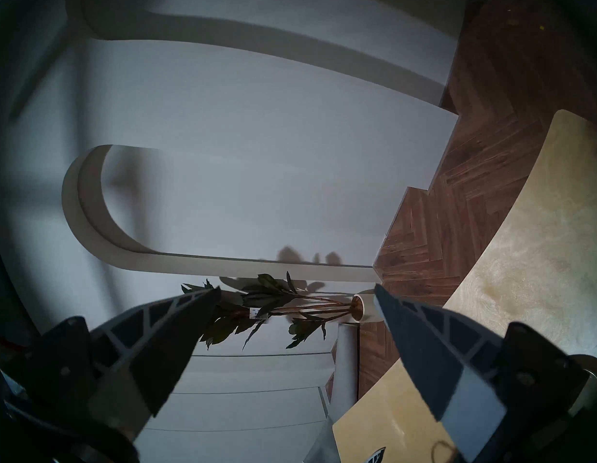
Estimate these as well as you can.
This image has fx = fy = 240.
The distance between the lens and the point at <103, 233> is 1.4 meters.
Of the point at <308, 427> and the point at <381, 146>, the shallower in depth is the point at <381, 146>.
In this image, the depth of the point at <135, 188> is roughly 1.3 meters.
Looking through the camera, the point at <257, 413> is about 2.3 meters away.
Weighing the point at <475, 94> against the point at <65, 282> for camera distance, the nearer is the point at <475, 94>.
